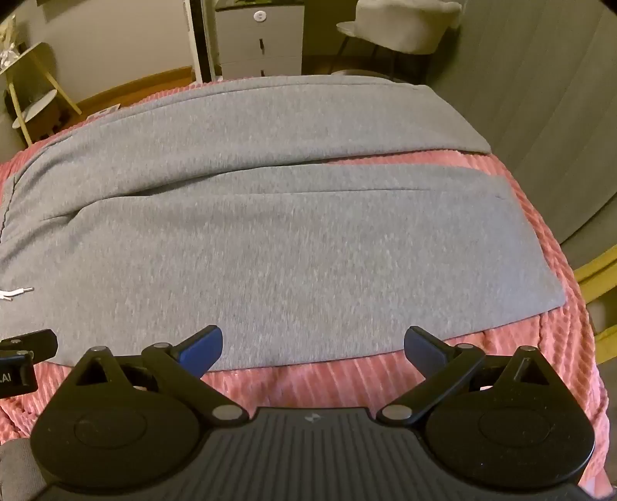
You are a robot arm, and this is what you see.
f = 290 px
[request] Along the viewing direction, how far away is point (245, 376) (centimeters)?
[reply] Point (245, 376) sits about 23.6 cm away.
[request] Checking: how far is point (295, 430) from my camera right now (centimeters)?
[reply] Close to 5.1 cm.
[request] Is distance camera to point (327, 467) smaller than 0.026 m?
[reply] no
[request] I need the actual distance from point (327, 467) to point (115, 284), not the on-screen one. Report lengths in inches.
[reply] Straight line: 12.3 in.
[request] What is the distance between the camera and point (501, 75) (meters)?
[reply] 0.780 m, roughly.
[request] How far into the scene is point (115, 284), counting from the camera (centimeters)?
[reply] That's 25.7 cm.
